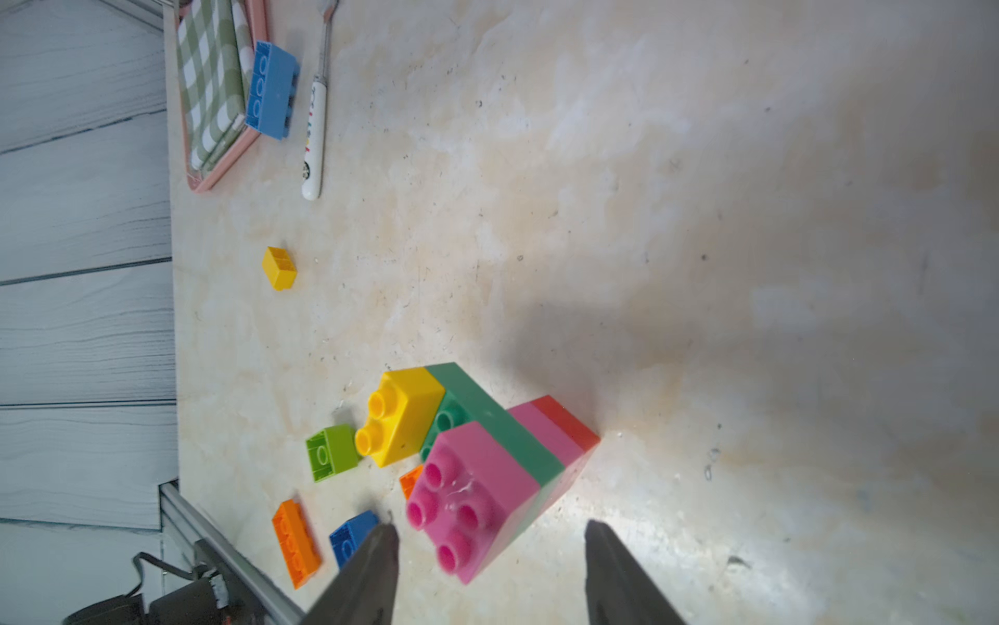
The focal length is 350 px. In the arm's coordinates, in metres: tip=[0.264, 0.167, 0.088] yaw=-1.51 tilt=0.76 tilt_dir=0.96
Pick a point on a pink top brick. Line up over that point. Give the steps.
Pink top brick: pixel (473, 496)
Going straight down, the gripper lands at: (494, 532)
Offset right in the image ≈ -0.007 m
Offset up in the image ≈ 0.007 m
Image right, in the arm's axes = (cos(yaw), sin(yaw)) = (cos(-1.51), sin(-1.51)) = (0.061, -0.998)
Image up, in the arm's axes = (-sin(yaw), cos(yaw)) = (0.998, 0.061)
Move = offset right × image right + offset up × image up = -0.007 × (0.061, -0.998) + 0.007 × (0.998, 0.061) = (0.007, 0.007) m
New position = tip + move = (0.264, 0.167) + (0.007, 0.007) = (0.271, 0.174) m
Length of the move = √(0.007² + 0.007²) = 0.010 m
Lined up before moving (within 0.02 m)? 0.010 < 0.02, so yes
